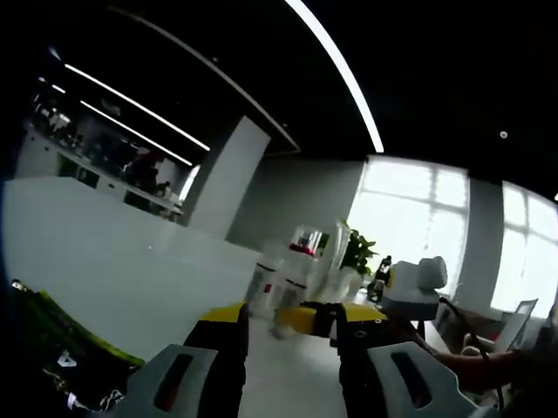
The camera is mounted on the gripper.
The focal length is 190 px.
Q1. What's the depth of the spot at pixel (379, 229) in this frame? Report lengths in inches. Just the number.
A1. 86.5

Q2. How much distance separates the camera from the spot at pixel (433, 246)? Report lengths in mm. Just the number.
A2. 1698

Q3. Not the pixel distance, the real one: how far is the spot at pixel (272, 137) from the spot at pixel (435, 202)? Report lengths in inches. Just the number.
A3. 116.6

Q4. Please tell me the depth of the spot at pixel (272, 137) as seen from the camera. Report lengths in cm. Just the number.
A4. 328.2

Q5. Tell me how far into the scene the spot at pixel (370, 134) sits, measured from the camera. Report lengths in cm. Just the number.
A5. 201.3

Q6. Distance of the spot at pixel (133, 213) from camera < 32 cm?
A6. no

